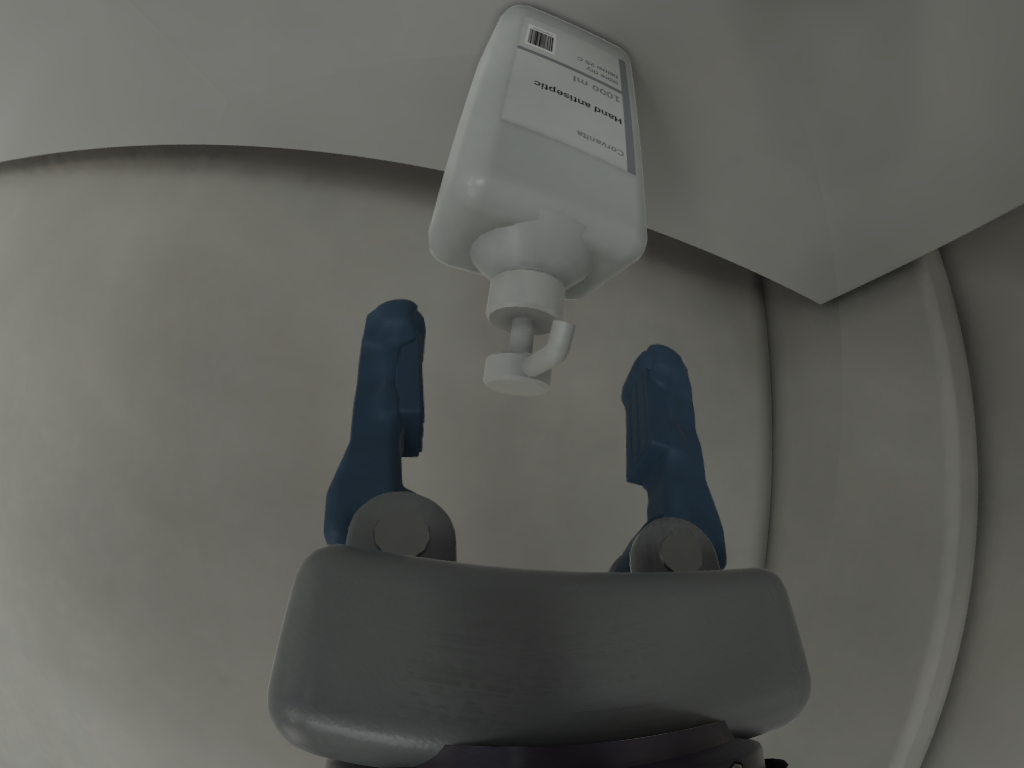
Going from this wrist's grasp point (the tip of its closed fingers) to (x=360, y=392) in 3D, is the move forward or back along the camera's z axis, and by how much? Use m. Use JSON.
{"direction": "back", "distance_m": 0.035}

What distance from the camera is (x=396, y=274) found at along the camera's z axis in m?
0.44

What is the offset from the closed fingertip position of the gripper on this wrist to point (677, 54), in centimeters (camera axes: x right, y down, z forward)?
(11.0, -22.1, 9.2)

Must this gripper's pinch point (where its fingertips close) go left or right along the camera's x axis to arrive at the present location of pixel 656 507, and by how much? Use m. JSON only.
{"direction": "right", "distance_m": 0.027}

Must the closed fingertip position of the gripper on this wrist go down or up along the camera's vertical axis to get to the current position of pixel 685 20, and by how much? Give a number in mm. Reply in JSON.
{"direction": "up", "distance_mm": 229}

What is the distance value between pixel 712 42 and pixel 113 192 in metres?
0.68

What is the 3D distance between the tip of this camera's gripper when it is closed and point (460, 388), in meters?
0.32

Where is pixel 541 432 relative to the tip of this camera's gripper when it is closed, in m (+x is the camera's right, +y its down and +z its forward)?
(0.027, 0.062, 0.334)

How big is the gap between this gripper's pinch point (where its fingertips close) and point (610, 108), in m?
0.16

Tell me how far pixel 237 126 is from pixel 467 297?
1.041ft

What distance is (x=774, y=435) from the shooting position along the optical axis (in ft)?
1.87

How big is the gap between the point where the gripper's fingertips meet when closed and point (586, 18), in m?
0.25

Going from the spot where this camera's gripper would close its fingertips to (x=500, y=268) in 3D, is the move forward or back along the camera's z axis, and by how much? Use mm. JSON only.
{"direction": "forward", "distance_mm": 54}

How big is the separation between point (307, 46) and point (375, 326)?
301 millimetres

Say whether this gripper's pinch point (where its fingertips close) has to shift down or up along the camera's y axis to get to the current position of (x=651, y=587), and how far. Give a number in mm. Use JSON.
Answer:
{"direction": "down", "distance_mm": 36}

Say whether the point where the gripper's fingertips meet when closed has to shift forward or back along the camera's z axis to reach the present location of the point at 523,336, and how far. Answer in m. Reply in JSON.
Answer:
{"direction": "forward", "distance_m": 0.052}

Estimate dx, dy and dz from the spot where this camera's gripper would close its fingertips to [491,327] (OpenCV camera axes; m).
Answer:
(-0.028, -0.054, 0.341)

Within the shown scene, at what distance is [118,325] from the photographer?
1.060 feet

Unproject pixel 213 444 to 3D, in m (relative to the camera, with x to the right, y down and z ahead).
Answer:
(-0.298, 0.060, 0.344)

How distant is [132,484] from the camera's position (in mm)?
302
